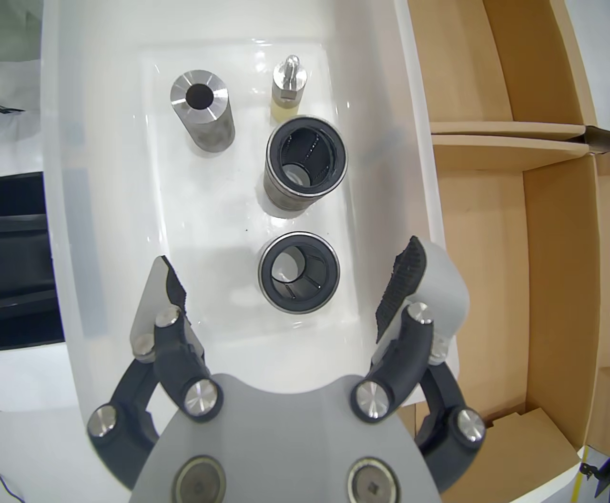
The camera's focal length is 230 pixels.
Input: At what distance from the camera does the bore at pixel (199, 96) appear?
[1] 0.055 meters [2] 0.092 meters [3] 0.153 meters [4] 0.033 meters
Output: 3
Input: Is it the small stud at pixel (286, 88) or the point at (355, 129) that's farther from the camera?
[1] the point at (355, 129) [2] the small stud at pixel (286, 88)
Output: 1
Input: Find the real distance, not the image one, between the point at (125, 95) and the tray floor at pixel (218, 228).
[1] 0.069 meters [2] 0.138 meters
Output: 2
Input: camera to the tray floor at pixel (218, 228) distance pls
[1] 0.342 meters [2] 0.581 meters [3] 0.119 meters [4] 0.202 meters
Output: 4
Input: If I'm looking through this camera, how far away is the point at (125, 95)?
[1] 0.349 meters [2] 0.659 meters [3] 0.184 meters
Output: 3
Input: Say how far the small stud at pixel (286, 88) is from the point at (313, 369).
[1] 0.240 meters [2] 0.351 meters
Output: 1
Input: What's the camera depth reading for the point at (77, 445)?
[1] 0.111 meters [2] 0.186 meters
Output: 2
Input: From the camera, how far is the point at (239, 145)?
[1] 0.204 meters [2] 0.047 meters [3] 0.424 meters [4] 0.098 meters
Output: 1
